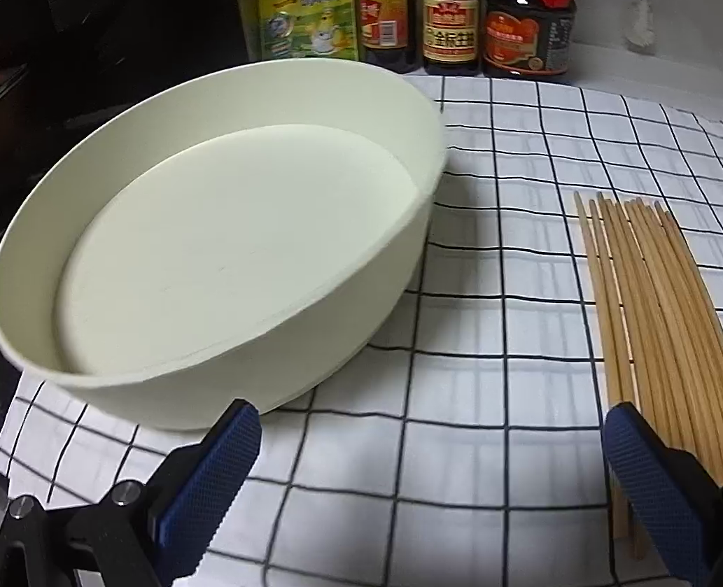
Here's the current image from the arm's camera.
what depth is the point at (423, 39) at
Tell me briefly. The point at (423, 39) has a depth from the camera of 0.421 m.
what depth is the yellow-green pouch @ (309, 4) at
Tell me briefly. The yellow-green pouch @ (309, 4) has a depth from the camera of 0.440 m.
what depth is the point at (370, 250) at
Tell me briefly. The point at (370, 250) has a depth from the camera of 0.149 m.
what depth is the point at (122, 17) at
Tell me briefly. The point at (122, 17) has a depth from the camera of 0.422 m.
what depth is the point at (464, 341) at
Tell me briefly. The point at (464, 341) has a depth from the camera of 0.213 m.
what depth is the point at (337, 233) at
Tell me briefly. The point at (337, 233) has a depth from the camera of 0.244 m.
